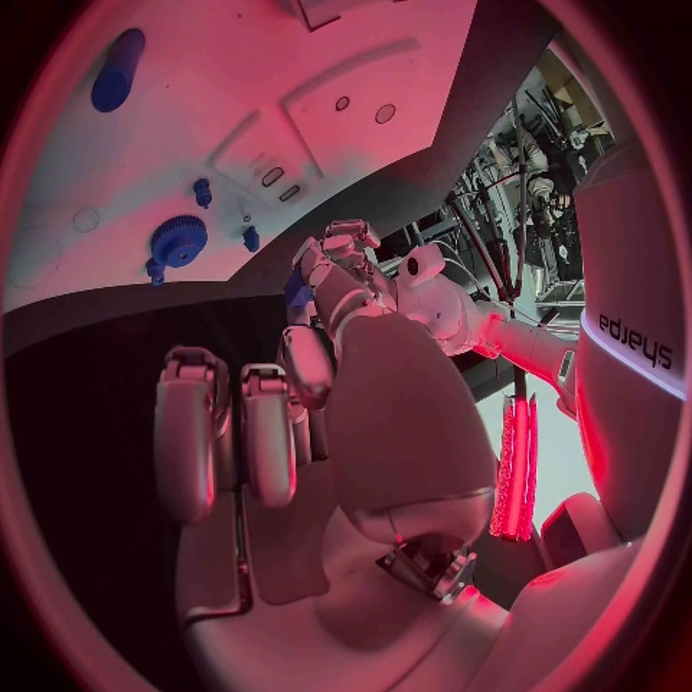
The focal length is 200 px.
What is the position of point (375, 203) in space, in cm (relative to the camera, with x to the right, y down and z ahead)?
(6.9, -23.0, 34.9)

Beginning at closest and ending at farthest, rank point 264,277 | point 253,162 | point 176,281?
point 253,162, point 176,281, point 264,277

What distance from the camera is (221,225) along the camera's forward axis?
0.185 metres

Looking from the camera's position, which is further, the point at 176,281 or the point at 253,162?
the point at 176,281

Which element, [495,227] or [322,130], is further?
[495,227]

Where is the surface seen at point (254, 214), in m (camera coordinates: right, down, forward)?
(-0.106, -0.130, 0.203)

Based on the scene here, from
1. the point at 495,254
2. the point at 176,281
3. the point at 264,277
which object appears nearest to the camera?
the point at 176,281

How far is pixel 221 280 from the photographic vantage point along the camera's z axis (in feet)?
1.017

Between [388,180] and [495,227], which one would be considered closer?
[388,180]

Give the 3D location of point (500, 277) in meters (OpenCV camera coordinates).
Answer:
(0.581, -0.200, 0.547)

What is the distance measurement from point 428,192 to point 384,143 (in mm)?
291

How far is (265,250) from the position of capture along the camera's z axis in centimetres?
31.5

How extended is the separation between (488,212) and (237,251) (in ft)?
2.563

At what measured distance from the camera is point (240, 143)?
4.09 inches

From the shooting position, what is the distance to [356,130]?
5.66 inches

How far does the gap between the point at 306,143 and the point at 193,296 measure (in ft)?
1.034

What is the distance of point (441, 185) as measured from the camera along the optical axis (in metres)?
0.371

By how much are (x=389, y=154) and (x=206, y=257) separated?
0.895ft

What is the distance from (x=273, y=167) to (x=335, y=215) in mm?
196

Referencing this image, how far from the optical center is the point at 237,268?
0.308 metres

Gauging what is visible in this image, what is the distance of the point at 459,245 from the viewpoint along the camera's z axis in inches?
48.71

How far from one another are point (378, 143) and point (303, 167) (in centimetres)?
9.1

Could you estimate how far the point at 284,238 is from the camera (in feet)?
1.032
